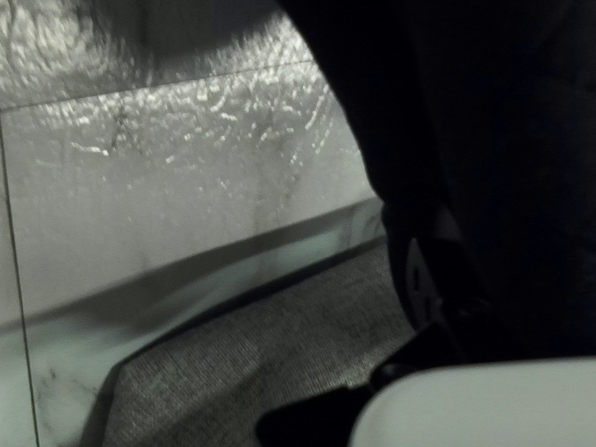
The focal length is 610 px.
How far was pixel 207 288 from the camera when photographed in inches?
11.88

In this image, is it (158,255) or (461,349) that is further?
(158,255)

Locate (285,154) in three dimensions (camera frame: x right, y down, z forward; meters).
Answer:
(-0.006, -0.032, 0.283)

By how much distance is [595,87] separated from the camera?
3.13 inches

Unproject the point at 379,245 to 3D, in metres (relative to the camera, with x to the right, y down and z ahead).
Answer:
(0.050, 0.014, 0.380)

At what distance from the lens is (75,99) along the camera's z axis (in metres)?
0.196

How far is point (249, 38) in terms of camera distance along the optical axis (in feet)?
0.750

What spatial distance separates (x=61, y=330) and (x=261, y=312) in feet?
0.313

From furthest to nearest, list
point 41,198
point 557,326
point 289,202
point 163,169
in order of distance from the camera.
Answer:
point 289,202 > point 163,169 > point 41,198 > point 557,326

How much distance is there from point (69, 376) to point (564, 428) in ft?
0.809

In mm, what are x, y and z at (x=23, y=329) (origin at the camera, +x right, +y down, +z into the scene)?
(-110, 43, 240)

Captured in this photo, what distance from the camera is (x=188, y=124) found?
234mm

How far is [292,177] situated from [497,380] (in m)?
0.222

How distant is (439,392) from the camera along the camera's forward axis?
77 millimetres

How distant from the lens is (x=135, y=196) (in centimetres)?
23.7

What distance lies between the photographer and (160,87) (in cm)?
21.6

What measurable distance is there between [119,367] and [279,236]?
10.3cm

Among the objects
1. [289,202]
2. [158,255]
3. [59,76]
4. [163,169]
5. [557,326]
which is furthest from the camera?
[289,202]

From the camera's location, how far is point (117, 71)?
7.91 inches

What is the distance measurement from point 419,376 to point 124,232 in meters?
0.186

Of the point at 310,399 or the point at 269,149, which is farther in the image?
the point at 269,149

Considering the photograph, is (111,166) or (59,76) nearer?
(59,76)

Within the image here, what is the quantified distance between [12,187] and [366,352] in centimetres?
17.5
